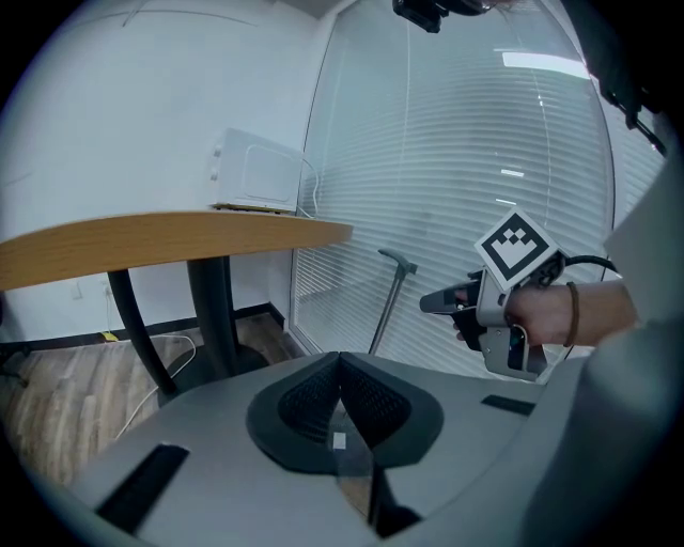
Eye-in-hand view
whats closer to the camera the shaft at (388, 301) or pixel (370, 309)
A. pixel (370, 309)
B. the shaft at (388, 301)

B

whats closer to the camera pixel (263, 265) or pixel (224, 343)
A. pixel (263, 265)
B. pixel (224, 343)

B

whats closer to the camera pixel (296, 352) or pixel (345, 139)
A. pixel (296, 352)
B. pixel (345, 139)

B

whats closer to the camera pixel (428, 221) or pixel (321, 204)
A. pixel (428, 221)
B. pixel (321, 204)

A

How far are pixel (296, 352) and pixel (370, 309) from each other?
A. 40.9 inches
B. 22.6 inches

B

